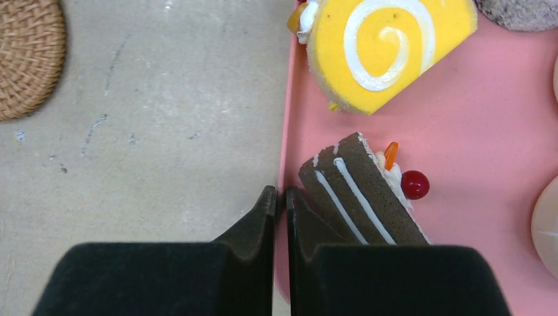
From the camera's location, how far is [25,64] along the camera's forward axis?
0.506 feet

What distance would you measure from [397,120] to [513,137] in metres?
0.05

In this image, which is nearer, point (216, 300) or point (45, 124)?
point (216, 300)

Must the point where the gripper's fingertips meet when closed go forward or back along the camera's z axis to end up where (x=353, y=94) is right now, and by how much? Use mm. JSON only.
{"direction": "back", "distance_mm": 40}

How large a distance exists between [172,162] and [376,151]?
0.361 ft

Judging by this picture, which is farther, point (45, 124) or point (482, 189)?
point (45, 124)

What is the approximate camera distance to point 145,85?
0.15 meters

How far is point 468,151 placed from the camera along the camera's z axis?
0.14m

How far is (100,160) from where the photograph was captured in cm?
16.5

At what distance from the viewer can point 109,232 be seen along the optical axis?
0.17 metres

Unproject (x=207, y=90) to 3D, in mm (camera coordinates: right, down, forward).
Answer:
(-41, -38, 152)

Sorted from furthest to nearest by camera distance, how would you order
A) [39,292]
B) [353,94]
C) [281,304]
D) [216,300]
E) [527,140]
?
[39,292] → [281,304] → [527,140] → [353,94] → [216,300]

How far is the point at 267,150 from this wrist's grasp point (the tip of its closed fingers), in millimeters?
24

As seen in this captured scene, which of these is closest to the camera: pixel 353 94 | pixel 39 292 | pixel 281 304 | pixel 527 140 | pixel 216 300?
pixel 216 300

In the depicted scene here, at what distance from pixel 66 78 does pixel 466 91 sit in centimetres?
20.9

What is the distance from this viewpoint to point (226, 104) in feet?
0.50

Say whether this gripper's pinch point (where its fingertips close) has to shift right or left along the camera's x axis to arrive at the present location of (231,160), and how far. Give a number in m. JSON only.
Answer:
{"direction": "left", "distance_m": 0.027}

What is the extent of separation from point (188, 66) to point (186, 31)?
0.056ft

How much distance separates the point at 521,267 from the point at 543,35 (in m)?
0.11

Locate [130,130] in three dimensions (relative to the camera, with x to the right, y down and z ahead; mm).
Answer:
(-87, -19, 160)

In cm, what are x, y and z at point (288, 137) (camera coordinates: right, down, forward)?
(0.2, -1.3, 14.1)

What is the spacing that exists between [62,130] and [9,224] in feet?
0.25

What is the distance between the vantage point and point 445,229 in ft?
0.46

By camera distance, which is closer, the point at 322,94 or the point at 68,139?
the point at 322,94

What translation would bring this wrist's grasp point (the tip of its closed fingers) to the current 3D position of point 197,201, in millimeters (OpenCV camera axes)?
(-48, 7, 14)

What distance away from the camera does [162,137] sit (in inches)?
6.26

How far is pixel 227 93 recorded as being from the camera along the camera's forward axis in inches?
5.94
